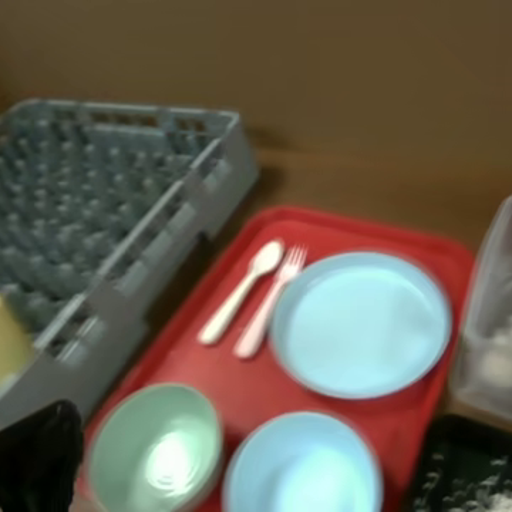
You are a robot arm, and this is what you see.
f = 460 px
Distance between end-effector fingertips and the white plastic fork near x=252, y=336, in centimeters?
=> 42.1
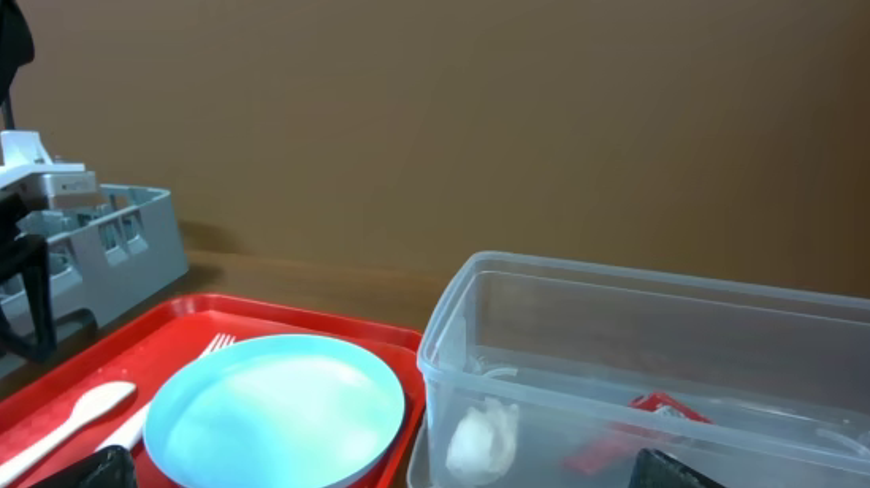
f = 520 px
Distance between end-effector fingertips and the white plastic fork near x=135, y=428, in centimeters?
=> 33.4
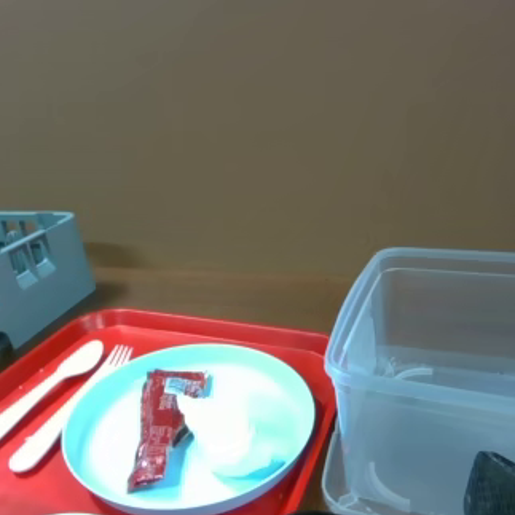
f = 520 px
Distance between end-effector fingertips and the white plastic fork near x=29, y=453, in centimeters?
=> 33.0
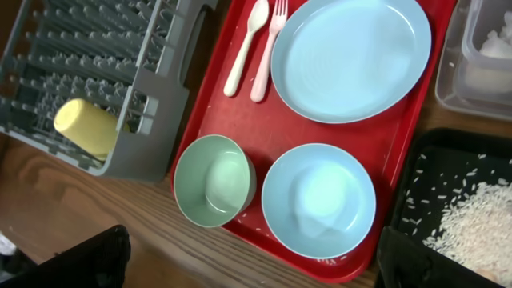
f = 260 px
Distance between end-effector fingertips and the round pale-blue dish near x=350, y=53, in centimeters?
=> 30.5
